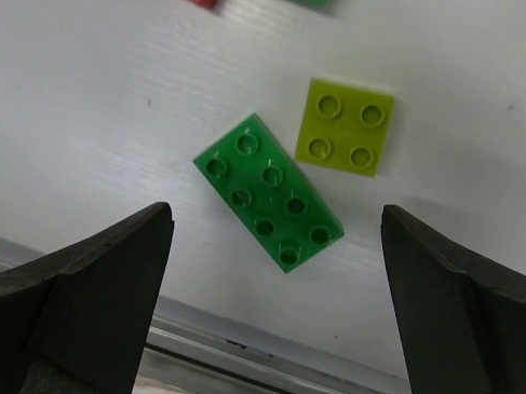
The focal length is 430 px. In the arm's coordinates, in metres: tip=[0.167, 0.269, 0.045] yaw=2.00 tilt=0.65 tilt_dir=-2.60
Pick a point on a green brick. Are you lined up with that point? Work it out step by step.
Green brick: pixel (246, 165)
Going straight down, the gripper lands at: (283, 191)
Gap right in the picture ~ -0.015 m
Gap up in the picture ~ 0.011 m
Picture right, in the arm's axes = (cos(yaw), sin(yaw)) = (cos(2.00), sin(2.00)) = (-0.416, 0.909)
Picture up, in the arm's axes = (-sin(yaw), cos(yaw)) = (-0.909, -0.416)
Move = gap right * picture right + gap up * picture up = -0.015 * (-0.416, 0.909) + 0.011 * (-0.909, -0.416) = (-0.004, -0.018) m
New position = tip + move = (0.167, 0.269) + (-0.004, -0.018) = (0.163, 0.251) m
Distance to move = sqrt((-0.004)**2 + (-0.018)**2) = 0.018 m
Lined up (within 0.02 m)? 0.018 < 0.02, so yes
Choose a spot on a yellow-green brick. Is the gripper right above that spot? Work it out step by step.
Yellow-green brick: pixel (342, 135)
Going straight down, the gripper lands at: (283, 191)
Gap right in the picture ~ 0.023 m
Gap up in the picture ~ 0.026 m
Picture right, in the arm's axes = (cos(yaw), sin(yaw)) = (cos(2.00), sin(2.00)) = (-0.416, 0.909)
Picture up, in the arm's axes = (-sin(yaw), cos(yaw)) = (-0.909, -0.416)
Move = gap right * picture right + gap up * picture up = 0.023 * (-0.416, 0.909) + 0.026 * (-0.909, -0.416) = (-0.033, 0.010) m
New position = tip + move = (0.167, 0.269) + (-0.033, 0.010) = (0.134, 0.279) m
Distance to move = sqrt((-0.033)**2 + 0.010**2) = 0.034 m
Lined up (within 0.02 m)? 0.034 >= 0.02, so no
